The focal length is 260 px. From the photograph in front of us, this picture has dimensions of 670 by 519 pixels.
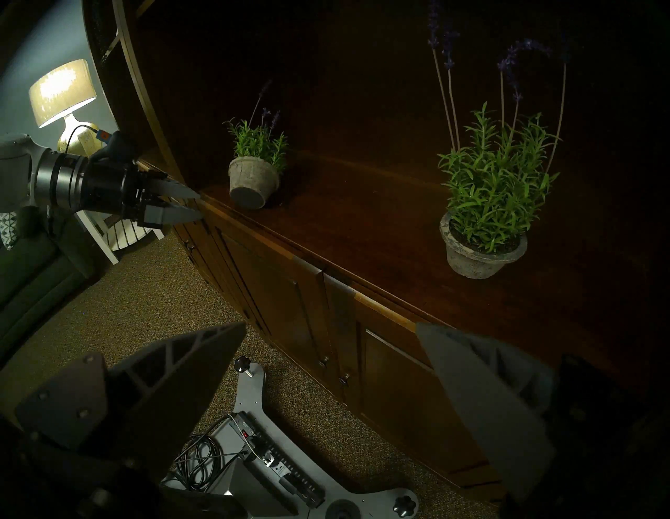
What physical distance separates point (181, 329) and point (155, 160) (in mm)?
814

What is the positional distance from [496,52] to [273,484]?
1079 millimetres

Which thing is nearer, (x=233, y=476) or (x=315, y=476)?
(x=233, y=476)

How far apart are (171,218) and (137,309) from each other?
138.7cm

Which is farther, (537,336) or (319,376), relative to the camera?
(319,376)

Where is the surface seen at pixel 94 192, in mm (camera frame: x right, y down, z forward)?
(-308, -85, 282)

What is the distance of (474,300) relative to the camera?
0.288 meters

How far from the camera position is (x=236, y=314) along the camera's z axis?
48.51 inches

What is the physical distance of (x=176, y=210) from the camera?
0.326 metres

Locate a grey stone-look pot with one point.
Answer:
(255, 182)

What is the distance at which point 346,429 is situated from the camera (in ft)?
2.746

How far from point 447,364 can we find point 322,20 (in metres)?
0.582

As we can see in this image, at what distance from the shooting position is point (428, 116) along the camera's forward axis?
1.368ft

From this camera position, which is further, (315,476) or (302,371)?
(302,371)

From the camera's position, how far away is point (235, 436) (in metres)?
0.754

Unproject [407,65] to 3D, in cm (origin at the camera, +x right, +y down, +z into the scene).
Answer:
(12.7, -31.8, 38.2)

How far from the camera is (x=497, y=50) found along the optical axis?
0.929ft

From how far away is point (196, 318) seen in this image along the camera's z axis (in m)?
1.245
